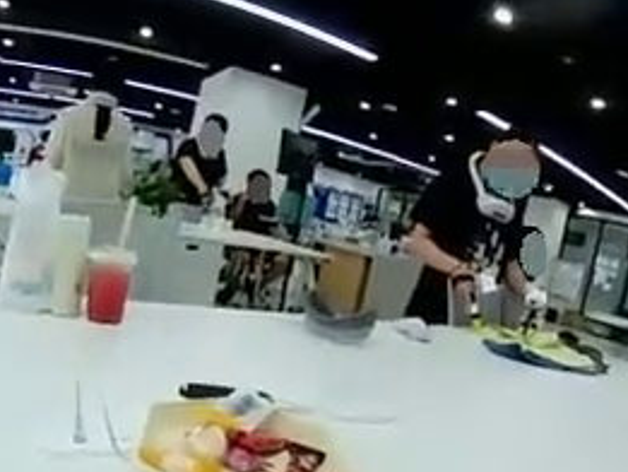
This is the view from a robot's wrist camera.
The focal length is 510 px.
What is the direct line distance between the spot at pixel (x=277, y=275) and the food tray at (x=244, y=468)? -> 404.1 cm
Which of these two is further from the camera: the spot at pixel (x=576, y=468), the spot at pixel (x=208, y=425)? -> the spot at pixel (x=576, y=468)
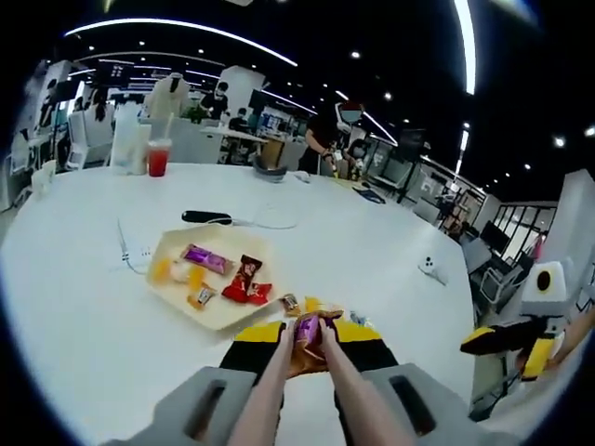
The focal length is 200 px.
What is the direct line distance between the beige tray at (x=216, y=311) and the purple wrapped candy at (x=306, y=329)? -> 17.5 cm
Which of these two is further from the camera: the red drink at (x=158, y=158), the spot at pixel (x=401, y=194)? -> the spot at pixel (x=401, y=194)
